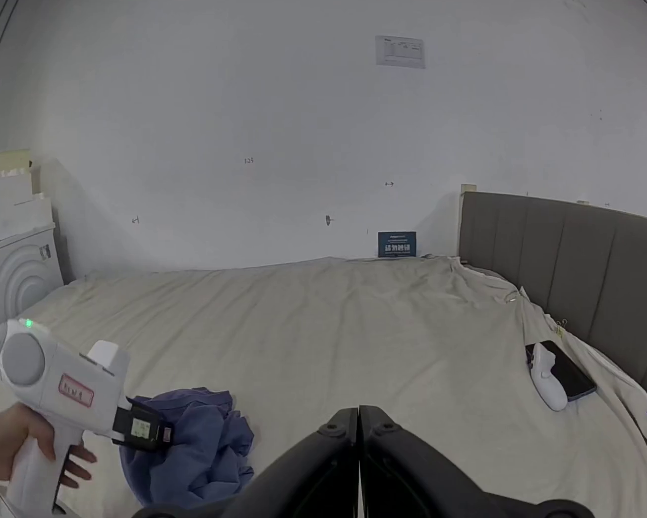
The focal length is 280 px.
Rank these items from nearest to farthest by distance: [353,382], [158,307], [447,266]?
[353,382] < [158,307] < [447,266]

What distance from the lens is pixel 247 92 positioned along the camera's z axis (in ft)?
3.648

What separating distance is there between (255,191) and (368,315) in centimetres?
81.5

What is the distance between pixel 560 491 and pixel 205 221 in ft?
4.714

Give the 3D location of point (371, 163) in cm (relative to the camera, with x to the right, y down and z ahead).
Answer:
(19.7, -41.5, 117.5)

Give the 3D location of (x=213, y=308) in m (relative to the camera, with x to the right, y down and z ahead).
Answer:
(-0.320, 0.135, 0.772)

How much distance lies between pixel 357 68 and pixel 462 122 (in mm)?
533

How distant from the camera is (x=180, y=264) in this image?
131.0 centimetres

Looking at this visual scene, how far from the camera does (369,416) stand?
89 millimetres

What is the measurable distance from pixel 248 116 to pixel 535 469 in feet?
4.650

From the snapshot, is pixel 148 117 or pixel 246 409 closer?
pixel 246 409

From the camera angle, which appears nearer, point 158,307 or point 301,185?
point 158,307

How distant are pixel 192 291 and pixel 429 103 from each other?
123.4 cm

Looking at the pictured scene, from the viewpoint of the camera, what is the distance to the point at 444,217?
1.212 metres

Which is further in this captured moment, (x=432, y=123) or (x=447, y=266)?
(x=432, y=123)

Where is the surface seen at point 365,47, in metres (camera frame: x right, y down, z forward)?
(0.149, -0.957, 1.040)

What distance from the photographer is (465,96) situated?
42.02 inches

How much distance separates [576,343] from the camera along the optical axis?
0.388 meters

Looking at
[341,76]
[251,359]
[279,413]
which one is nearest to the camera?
[279,413]

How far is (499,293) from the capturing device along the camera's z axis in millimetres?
680

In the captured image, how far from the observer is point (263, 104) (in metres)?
1.126

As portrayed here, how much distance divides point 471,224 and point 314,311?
72.4 centimetres

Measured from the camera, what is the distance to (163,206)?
1.241 metres
